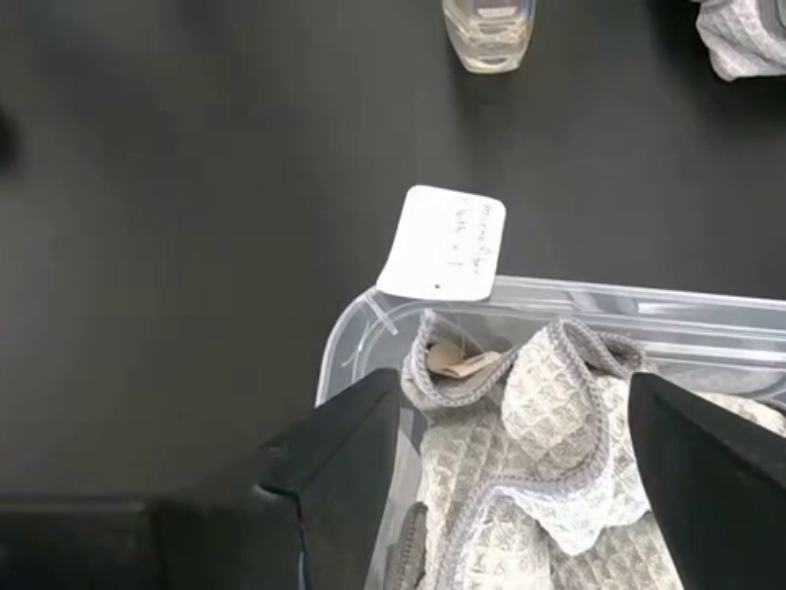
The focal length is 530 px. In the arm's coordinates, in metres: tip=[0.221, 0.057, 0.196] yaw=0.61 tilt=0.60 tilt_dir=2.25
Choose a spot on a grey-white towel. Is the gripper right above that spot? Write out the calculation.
Grey-white towel: pixel (534, 435)
Spot straight below the gripper: (516, 399)
Error right in the picture ≈ 0.005 m
Error up in the picture ≈ -0.010 m
Picture right, in the arm's axes = (cos(yaw), sin(yaw)) = (cos(0.61), sin(0.61)) = (0.820, 0.573)
Picture up, in the arm's axes = (-sin(yaw), cos(yaw)) = (-0.573, 0.820)
Move = error right × picture right + error up × picture up = 0.005 × (0.820, 0.573) + (-0.010) × (-0.573, 0.820) = (0.010, -0.005) m
Target = tip + move = (0.221, 0.057) + (0.010, -0.005) = (0.231, 0.052) m
Length of the move = √(0.010² + (-0.005)²) = 0.011 m
Lined up (within 0.02 m)? 0.011 < 0.02, so yes
